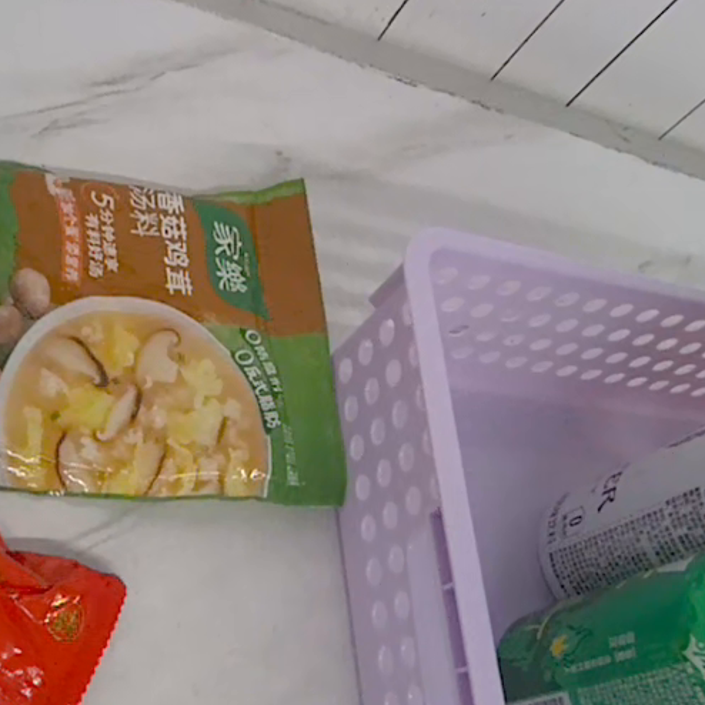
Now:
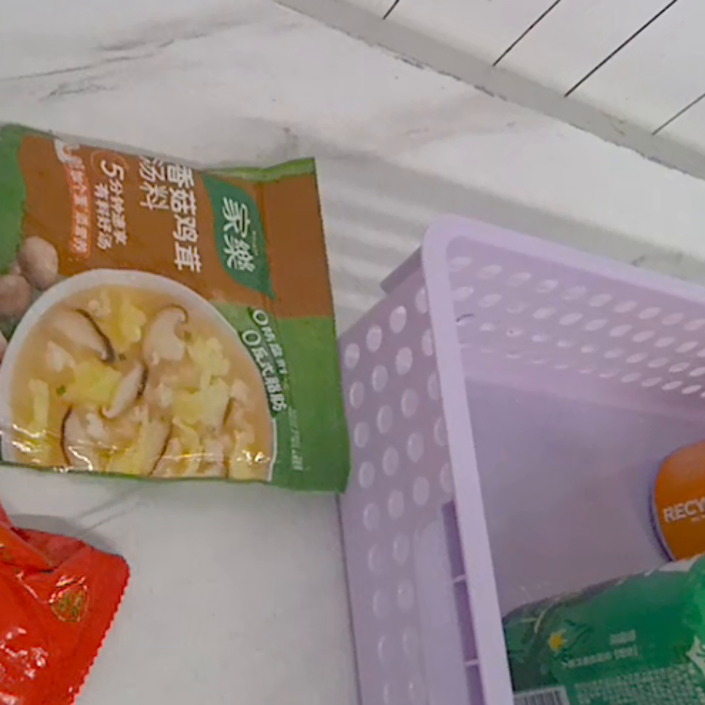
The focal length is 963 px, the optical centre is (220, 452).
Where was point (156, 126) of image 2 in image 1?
[147, 156]
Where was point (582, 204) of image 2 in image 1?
[586, 212]
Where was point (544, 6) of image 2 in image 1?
[537, 18]
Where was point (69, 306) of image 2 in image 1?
[61, 333]
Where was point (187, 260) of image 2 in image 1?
[179, 284]
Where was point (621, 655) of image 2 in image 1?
[621, 658]
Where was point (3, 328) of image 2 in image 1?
out of view
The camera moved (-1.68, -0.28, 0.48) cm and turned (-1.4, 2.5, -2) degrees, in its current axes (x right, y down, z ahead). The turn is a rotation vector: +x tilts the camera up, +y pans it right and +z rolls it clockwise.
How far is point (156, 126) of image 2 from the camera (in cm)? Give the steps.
Same point in image 1: (147, 156)
Lens distortion: small, but non-square pixels can throw off triangulation
Estimated depth: about 38.0 cm
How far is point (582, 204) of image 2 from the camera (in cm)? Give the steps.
Same point in image 1: (586, 212)
Lens distortion: small, but non-square pixels can throw off triangulation
Estimated depth: about 51.6 cm
